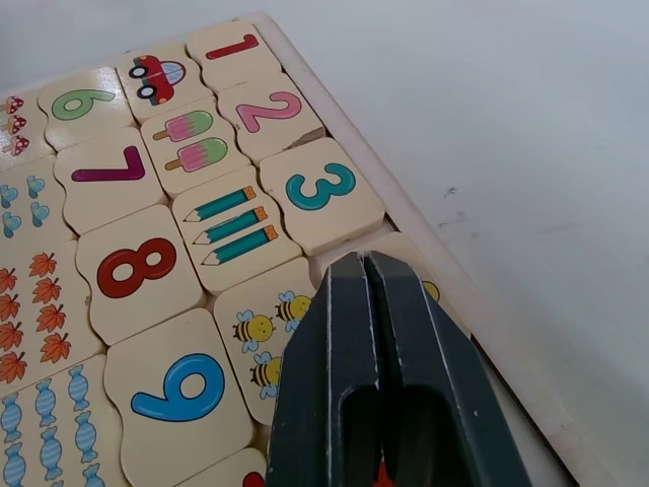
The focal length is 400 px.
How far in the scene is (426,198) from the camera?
0.395 feet

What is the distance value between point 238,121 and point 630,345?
129 mm

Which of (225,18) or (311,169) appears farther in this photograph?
(225,18)

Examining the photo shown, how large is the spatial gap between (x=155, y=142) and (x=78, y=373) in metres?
0.07

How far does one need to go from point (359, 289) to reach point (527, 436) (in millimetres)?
51

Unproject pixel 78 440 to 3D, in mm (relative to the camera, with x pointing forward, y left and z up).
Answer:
(86, 54, -44)

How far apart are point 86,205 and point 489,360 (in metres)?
0.12

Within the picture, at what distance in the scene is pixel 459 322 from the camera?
99mm

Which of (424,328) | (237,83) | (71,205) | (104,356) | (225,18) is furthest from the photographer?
(225,18)

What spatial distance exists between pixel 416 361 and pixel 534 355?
52 mm

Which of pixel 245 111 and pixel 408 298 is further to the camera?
pixel 245 111

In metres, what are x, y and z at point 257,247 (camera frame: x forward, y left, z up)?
(0.109, 0.019, -0.002)

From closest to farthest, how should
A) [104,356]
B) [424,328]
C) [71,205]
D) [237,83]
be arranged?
[424,328] < [104,356] < [71,205] < [237,83]

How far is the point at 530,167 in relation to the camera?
127 millimetres

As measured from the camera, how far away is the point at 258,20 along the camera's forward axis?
16.7 cm

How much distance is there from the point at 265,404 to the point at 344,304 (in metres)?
0.03

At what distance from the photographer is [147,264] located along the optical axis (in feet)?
0.35

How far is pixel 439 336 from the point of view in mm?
68

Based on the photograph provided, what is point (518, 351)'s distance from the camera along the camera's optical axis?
0.317 feet

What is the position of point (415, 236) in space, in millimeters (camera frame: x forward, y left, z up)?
(112, -25, 1)

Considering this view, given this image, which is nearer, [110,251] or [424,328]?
[424,328]

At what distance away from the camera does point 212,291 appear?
0.10 metres

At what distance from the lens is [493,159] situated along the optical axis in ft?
0.42
